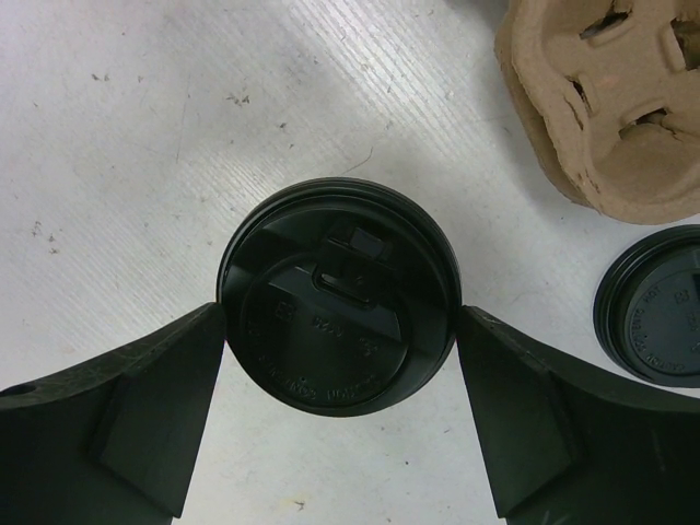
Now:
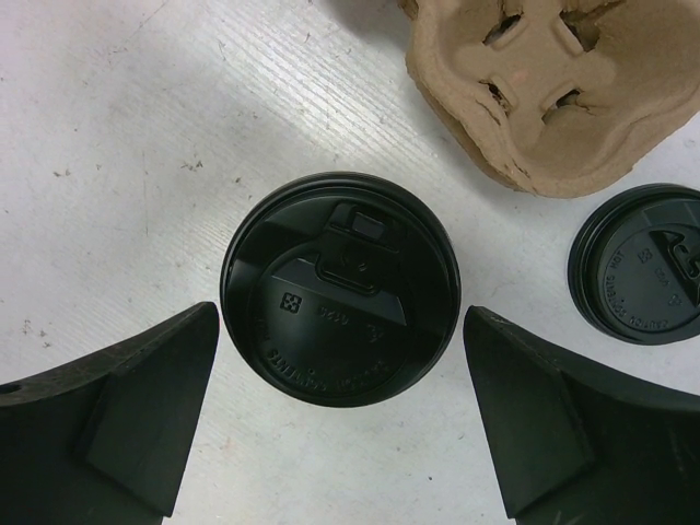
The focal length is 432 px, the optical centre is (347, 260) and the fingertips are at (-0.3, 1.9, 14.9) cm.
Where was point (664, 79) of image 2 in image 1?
out of view
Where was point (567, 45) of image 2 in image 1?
[669, 58]
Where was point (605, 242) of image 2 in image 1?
[645, 274]
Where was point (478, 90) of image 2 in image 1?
[568, 87]
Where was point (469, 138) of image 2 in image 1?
[548, 137]
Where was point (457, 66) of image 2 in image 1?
[548, 55]
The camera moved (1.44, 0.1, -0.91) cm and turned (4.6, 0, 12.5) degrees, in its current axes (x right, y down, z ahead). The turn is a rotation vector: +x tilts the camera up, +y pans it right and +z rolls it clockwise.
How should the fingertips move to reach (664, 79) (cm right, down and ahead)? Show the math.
Same point in image 1: out of view, so can't triangulate
Depth ≈ 17.3 cm
Right of the camera ≈ 12.9 cm
Down from the camera ≈ -7.4 cm
From the fingertips = (right, down, depth) - fingertips = (12.9, -7.4, 17.3) - (-0.3, 1.9, 14.9) = (13.2, -9.3, 2.4) cm
Would the fingertips close on that exact spot? no
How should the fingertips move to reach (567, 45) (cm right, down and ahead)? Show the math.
Same point in image 1: (669, 58)
Lens distortion: small
Without the rotation = (669, 58) rotated by (-4.6, 0, -12.5) degrees = (611, 37)
Shift in x = 611 - 567 = 44 px
Pixels from centre = 611 - 347 = 264 px
Depth = (focal length × move right - pixels from centre × move ahead) / shift = (432 × 1.44 - 264 × (-0.91)) / 44 = (622.08 - (-240.24)) / 44 = 862.32 / 44 = 19.6 cm
Right of the camera ≈ 10.1 cm
Down from the camera ≈ -9.9 cm
From the fingertips = (right, down, depth) - fingertips = (10.1, -9.9, 19.6) - (-0.3, 1.9, 14.9) = (10.4, -11.8, 4.7) cm
Would the fingertips close on that exact spot? no
